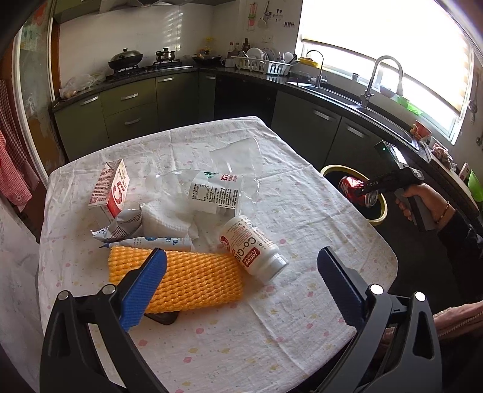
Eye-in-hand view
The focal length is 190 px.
Operator: Where should a highlight box go to cover the red carton located at (108, 197), right or left?
Robot: left
Operator: With the camera held level facing south, which way from centre lies the red carton located at (108, 197), east or west?
Robot: east
